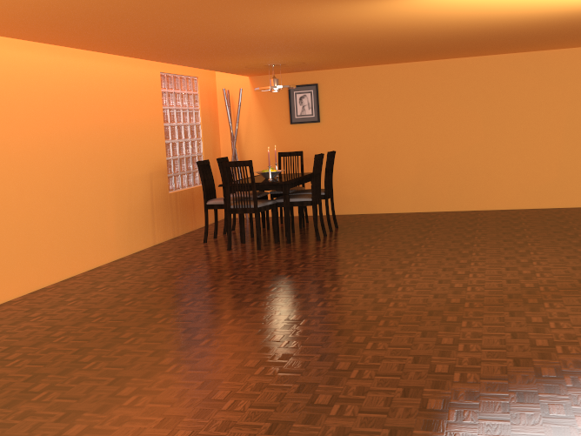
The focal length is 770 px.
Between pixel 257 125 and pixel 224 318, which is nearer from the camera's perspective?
pixel 224 318

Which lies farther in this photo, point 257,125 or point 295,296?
point 257,125

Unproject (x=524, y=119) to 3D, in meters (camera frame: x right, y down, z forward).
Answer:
(2.56, -1.08, 8.56)

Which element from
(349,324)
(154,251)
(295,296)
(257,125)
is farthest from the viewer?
(257,125)

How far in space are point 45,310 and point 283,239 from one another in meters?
2.96

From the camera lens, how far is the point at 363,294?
4.82m

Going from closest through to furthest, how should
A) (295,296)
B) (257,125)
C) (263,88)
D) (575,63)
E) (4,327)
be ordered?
1. (4,327)
2. (295,296)
3. (263,88)
4. (575,63)
5. (257,125)

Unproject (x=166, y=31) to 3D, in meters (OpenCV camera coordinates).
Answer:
(-0.79, -1.18, 4.83)

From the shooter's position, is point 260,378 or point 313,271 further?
point 313,271

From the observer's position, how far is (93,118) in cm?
642

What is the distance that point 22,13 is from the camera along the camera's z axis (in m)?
3.79

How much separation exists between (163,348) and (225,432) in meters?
1.19

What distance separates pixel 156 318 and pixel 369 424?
203 cm

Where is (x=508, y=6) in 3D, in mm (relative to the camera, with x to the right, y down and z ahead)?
(1348, -1311, 4810)

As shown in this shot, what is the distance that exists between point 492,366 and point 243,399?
3.49 ft

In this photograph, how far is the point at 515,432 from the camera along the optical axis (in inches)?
103

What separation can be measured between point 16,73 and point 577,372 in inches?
163

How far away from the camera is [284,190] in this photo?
23.1 feet

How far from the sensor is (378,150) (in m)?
8.99

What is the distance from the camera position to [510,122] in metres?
8.59

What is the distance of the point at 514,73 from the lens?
8.52 m

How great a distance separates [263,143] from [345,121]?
103 centimetres

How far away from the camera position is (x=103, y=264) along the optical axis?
653cm
